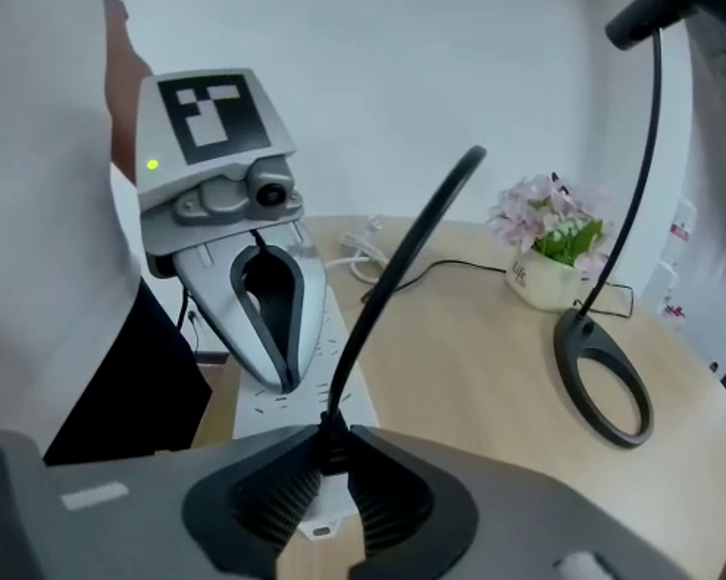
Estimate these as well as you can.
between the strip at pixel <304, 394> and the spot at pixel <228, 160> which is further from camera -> the strip at pixel <304, 394>
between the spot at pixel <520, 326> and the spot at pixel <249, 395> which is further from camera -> the spot at pixel <520, 326>
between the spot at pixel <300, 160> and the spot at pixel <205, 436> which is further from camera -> the spot at pixel <300, 160>
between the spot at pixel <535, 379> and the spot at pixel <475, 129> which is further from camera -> the spot at pixel <475, 129>
